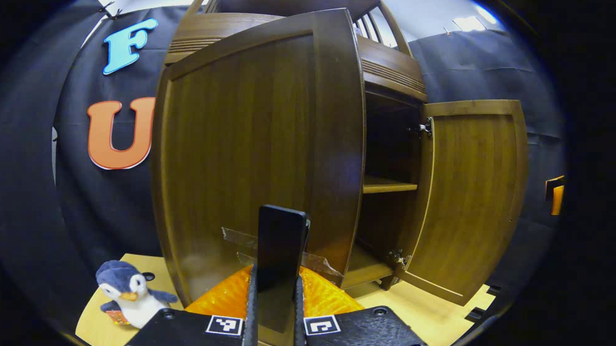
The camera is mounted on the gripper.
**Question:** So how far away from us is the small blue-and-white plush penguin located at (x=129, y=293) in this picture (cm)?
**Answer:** Maybe 15.5 centimetres.

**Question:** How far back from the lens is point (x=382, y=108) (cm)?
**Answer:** 43.5 centimetres.

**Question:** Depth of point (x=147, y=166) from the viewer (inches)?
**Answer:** I'd estimate 19.7 inches.

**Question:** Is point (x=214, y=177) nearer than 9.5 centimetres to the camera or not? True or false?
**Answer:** False.

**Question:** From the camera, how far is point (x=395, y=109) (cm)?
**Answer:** It's about 43.3 centimetres away.

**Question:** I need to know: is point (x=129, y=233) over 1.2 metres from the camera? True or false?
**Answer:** False.

